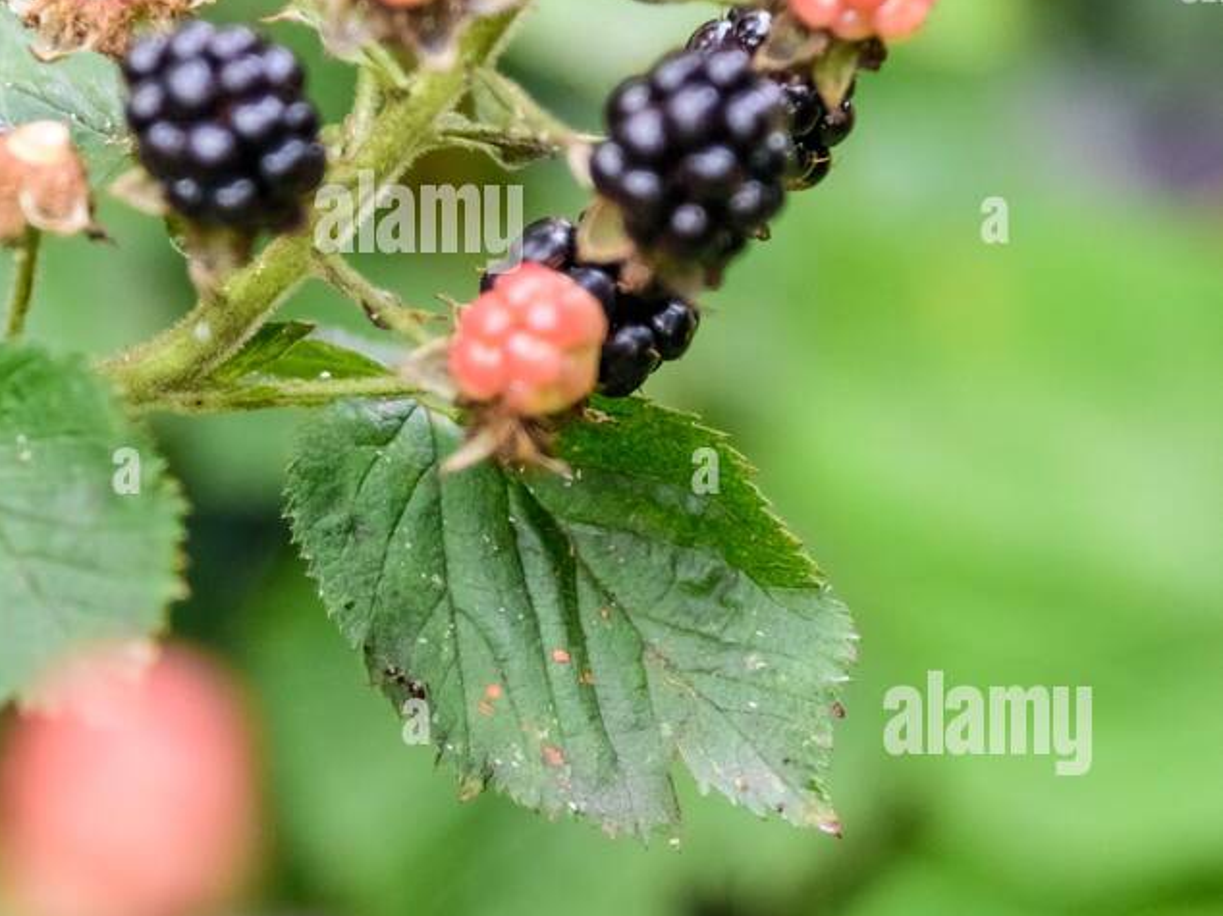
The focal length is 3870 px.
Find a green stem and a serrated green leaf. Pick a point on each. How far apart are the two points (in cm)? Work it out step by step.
Green stem: pixel (357, 174), depth ≈ 34.6 cm
Serrated green leaf: pixel (577, 614), depth ≈ 36.0 cm
Difference in the image plane ≈ 4.5 cm
Depth difference = 36.0 - 34.6 = 1.4 cm
Distance = √(difference in the image plane² + depth difference²) = √(4.5² + 1.4²) = 4.7 cm
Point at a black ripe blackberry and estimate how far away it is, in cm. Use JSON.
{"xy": [695, 155], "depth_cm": 32.8}
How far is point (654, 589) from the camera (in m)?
0.360
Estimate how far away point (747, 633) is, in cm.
35.7
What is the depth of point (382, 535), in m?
0.359
